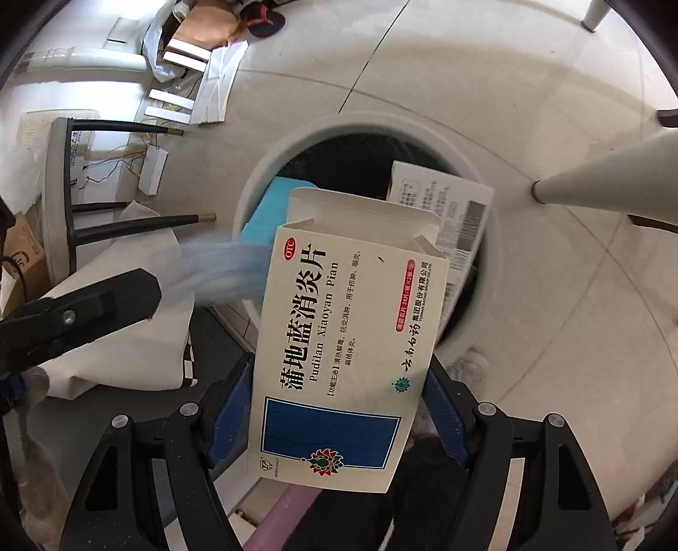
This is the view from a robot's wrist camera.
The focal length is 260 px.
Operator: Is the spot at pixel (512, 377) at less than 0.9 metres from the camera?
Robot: yep
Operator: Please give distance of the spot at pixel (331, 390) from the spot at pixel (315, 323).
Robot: 0.028 metres
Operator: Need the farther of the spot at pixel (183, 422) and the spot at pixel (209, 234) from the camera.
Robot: the spot at pixel (209, 234)
